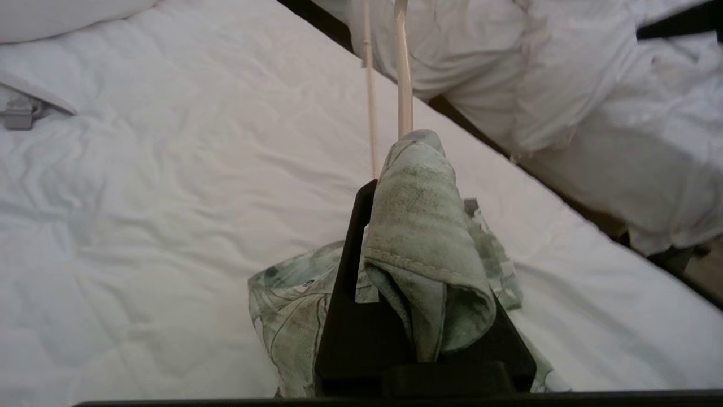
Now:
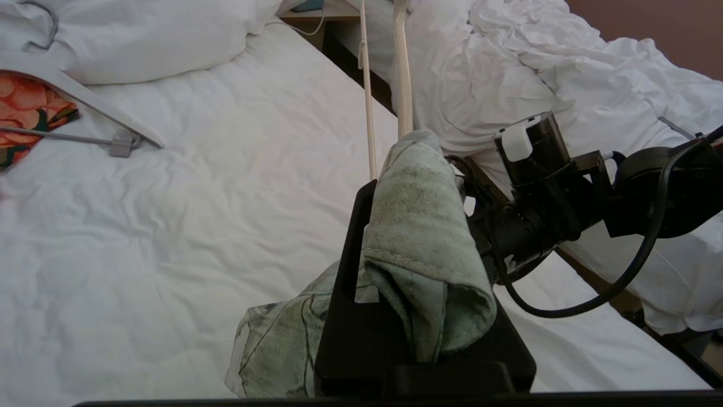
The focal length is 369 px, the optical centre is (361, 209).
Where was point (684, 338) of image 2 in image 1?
[670, 255]
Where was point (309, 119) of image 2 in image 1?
[251, 64]
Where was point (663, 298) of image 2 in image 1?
[648, 218]
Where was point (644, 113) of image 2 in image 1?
[623, 23]
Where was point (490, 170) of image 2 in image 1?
[465, 107]
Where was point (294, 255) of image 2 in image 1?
[241, 219]
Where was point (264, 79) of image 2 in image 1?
[194, 24]
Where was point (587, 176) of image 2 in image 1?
moved
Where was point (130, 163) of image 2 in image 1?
[32, 136]
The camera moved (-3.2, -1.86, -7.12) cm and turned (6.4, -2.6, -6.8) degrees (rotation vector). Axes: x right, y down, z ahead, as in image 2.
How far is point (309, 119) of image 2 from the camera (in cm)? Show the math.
Same point in image 1: (251, 64)
Lens distortion: small
Corrected for the turn = (251, 64) rotated by (-6.4, 2.6, 6.8) degrees = (287, 101)
Parallax in x = 287 - 309 = -22 px
Pixels from centre = 287 - 361 = -74 px
Depth = (focal length * move right - pixels from centre * move ahead) / parallax = (369 * (-3.2) - (-74) * (-7.12)) / (-22) = (-1180.8 - 526.88) / (-22) = -1707.68 / (-22) = 77.6 cm
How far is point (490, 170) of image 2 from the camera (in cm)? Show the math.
Same point in image 1: (465, 107)
Lens distortion: small
Corrected for the turn = (465, 107) rotated by (-6.4, 2.6, 6.8) degrees = (490, 163)
Parallax in y = 163 - 170 = -7 px, too small to triangulate
Estimated depth ~ 116.7 cm
